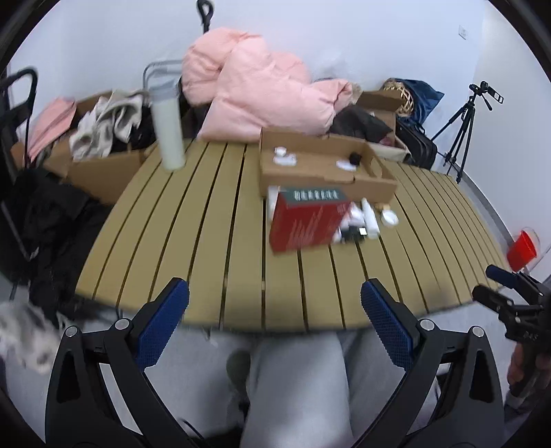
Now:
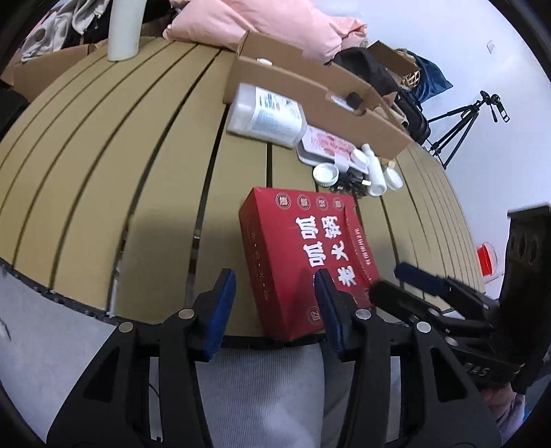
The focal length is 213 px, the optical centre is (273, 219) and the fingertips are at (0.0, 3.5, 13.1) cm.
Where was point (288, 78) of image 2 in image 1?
[297, 176]
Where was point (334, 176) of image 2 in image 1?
[339, 237]
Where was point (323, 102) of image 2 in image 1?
[324, 183]
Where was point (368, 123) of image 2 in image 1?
[360, 186]
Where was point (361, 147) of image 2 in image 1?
[360, 201]
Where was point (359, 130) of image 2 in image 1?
[354, 191]
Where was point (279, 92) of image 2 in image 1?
[294, 187]
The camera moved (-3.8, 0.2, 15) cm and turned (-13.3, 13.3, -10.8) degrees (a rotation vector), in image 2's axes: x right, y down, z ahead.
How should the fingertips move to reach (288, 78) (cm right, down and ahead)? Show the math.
In image 1: (297, 176)
Lens distortion: too large to triangulate
Estimated depth ≈ 21.1 cm
Right of the camera ≈ 1.7 cm
Down from the camera ≈ -16.7 cm
From the fingertips = (right, down, depth) − fingertips = (1.7, -16.7, 21.1) − (0.0, 3.5, 13.1) = (1.7, -20.2, 8.0) cm
If I closed now, would that point be between the fingertips? no
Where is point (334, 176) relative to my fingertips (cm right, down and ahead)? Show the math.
In image 1: (339, 237)
Lens distortion: small
Corrected for the turn = (339, 237) rotated by (13.3, -13.3, 10.8) degrees = (288, 195)
Disparity in x = 288 − 334 = -46 px
Pixels from centre = 288 − 273 = 15 px
Depth = (focal length × move right − pixels from centre × move ahead) / disparity = (213 × (-3.8) − 15 × 15) / (-46) = (-809.4 − 225) / (-46) = -1034.4 / (-46) = 22.5 cm
Right of the camera ≈ 6.7 cm
Down from the camera ≈ -4.7 cm
From the fingertips = (right, down, depth) − fingertips = (6.7, -4.7, 22.5) − (0.0, 3.5, 13.1) = (6.7, -8.2, 9.4) cm
If I closed now, would that point be between the fingertips? no
